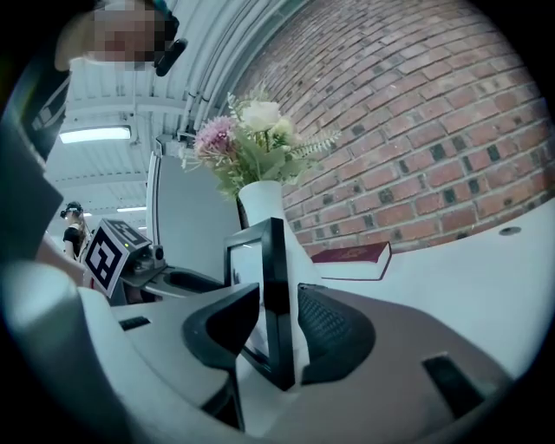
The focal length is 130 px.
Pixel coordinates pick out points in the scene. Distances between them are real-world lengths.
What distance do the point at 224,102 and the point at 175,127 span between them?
1.063 metres

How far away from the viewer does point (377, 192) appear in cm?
33.0

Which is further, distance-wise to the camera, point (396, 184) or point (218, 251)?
point (218, 251)

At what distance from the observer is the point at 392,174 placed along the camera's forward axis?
29.1cm

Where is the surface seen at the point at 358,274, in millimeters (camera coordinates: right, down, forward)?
(173, 121, 235)

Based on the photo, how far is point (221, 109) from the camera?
53.01 inches

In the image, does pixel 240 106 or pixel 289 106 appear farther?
pixel 289 106

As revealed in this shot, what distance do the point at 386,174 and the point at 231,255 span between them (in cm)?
44.1

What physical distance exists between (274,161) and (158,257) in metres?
0.209

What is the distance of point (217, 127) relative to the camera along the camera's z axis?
12.0 centimetres

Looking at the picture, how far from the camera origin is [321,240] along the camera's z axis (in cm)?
49.3

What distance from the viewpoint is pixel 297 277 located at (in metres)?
0.127

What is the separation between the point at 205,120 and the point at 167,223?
155.7 centimetres

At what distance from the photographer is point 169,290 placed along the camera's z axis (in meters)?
0.113

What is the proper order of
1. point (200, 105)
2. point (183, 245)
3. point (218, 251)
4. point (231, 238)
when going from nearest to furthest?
1. point (231, 238)
2. point (183, 245)
3. point (218, 251)
4. point (200, 105)

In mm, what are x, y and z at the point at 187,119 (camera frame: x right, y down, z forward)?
(-1122, -1240, 1231)

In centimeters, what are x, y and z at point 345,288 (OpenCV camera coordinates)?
(14.5, 15.0, 23.6)

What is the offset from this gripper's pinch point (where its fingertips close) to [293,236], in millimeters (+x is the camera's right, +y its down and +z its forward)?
(27, -30, 47)

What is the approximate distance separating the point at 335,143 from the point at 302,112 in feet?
0.816

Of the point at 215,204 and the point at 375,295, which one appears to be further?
the point at 215,204

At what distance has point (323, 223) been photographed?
0.484 metres

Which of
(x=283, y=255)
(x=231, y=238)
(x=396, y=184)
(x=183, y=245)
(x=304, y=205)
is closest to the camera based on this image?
(x=283, y=255)

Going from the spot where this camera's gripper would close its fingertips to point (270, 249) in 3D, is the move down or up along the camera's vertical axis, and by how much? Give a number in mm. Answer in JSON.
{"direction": "up", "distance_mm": 25}

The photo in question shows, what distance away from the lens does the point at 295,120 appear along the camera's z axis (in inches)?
20.97

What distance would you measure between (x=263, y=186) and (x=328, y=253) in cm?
33.9

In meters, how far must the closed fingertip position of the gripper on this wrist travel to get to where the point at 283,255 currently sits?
0.024

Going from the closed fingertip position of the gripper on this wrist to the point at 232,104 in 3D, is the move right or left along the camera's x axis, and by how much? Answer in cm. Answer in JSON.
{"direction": "left", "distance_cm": 4.6}
